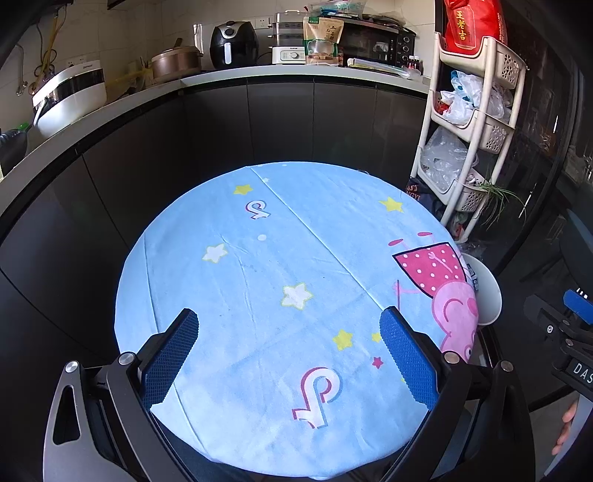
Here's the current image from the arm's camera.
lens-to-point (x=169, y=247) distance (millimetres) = 329
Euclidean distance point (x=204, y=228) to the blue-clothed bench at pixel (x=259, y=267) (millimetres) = 129
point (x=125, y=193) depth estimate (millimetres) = 548
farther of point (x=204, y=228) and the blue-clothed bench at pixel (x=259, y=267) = point (x=204, y=228)
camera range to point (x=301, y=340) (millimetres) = 233
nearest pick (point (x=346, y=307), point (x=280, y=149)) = point (x=346, y=307)
